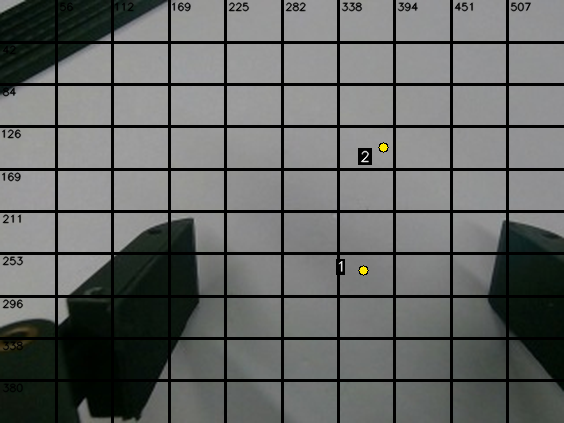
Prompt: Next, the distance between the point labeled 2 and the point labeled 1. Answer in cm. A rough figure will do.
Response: 4 centimetres

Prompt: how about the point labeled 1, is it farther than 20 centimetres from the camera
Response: no

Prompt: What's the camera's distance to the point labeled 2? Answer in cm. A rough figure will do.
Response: 13 centimetres

